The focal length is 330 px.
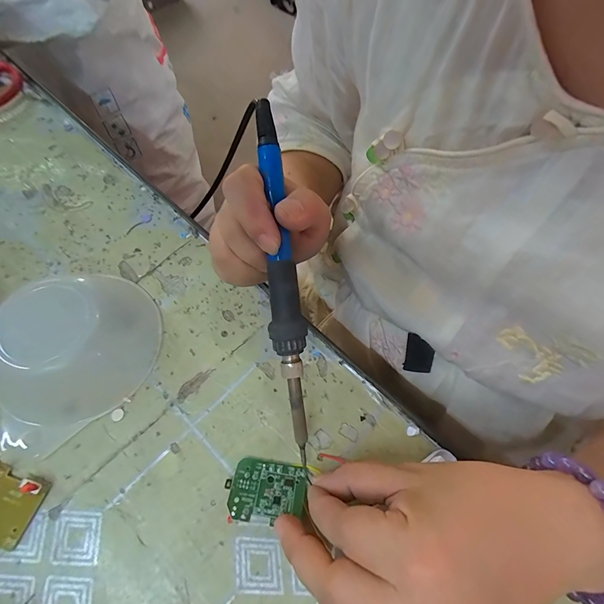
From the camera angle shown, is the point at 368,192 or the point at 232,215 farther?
the point at 368,192

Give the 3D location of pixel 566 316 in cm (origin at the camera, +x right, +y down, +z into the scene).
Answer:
(14.6, 0.8, 18.4)

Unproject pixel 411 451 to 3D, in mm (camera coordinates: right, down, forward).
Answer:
(70, 96, 212)

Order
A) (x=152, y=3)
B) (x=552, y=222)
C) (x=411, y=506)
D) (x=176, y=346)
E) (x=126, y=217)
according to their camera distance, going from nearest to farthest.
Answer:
(x=411, y=506) < (x=552, y=222) < (x=176, y=346) < (x=126, y=217) < (x=152, y=3)

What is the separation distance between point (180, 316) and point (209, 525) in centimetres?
13.6

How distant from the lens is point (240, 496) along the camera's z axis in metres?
0.189

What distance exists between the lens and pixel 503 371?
0.779 ft

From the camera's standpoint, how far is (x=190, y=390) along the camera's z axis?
0.224 meters

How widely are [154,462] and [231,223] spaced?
153 mm

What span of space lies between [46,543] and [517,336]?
311 mm

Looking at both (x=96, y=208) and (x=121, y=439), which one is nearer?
(x=121, y=439)

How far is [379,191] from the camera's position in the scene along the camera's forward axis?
224mm

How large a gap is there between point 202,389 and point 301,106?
0.265m

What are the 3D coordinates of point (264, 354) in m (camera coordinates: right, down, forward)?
(-0.027, 0.038, 0.238)

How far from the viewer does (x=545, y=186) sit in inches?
6.51

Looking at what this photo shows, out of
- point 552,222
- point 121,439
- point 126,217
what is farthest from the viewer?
point 126,217

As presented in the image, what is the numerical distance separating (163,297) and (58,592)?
0.176m

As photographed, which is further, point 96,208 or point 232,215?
point 96,208

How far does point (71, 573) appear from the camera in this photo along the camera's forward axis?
178 millimetres

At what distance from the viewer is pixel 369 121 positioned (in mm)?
213

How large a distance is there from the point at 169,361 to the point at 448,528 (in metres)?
0.188

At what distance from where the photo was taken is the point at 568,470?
16.0 cm

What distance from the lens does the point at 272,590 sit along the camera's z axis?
179 mm
